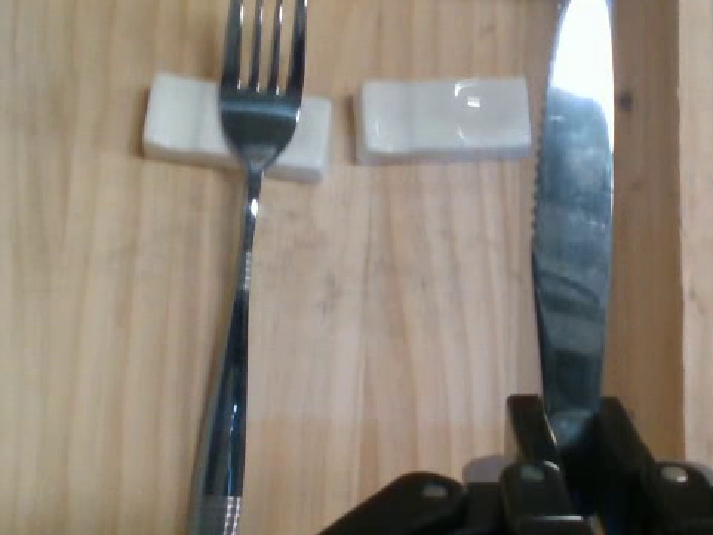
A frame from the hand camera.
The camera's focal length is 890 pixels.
**Question:** Can you tell me which is farther away, the spot at (420, 137) or the spot at (411, 488)?
A) the spot at (420, 137)
B) the spot at (411, 488)
**Answer:** A

**Question:** Say the depth of the spot at (120, 408).
A) 19 cm
B) 5 cm
C) 37 cm
D) 10 cm
**Answer:** C

**Question:** How far into the scene is the spot at (212, 429), counting from the camera?
A) 36 cm
B) 78 cm
**Answer:** A

**Question:** how far between the spot at (357, 113) and the spot at (420, 137)
A) 5 cm
B) 3 cm
**Answer:** B

**Question:** distance from camera to the spot at (237, 331)?
A) 70 cm
B) 37 cm
**Answer:** B

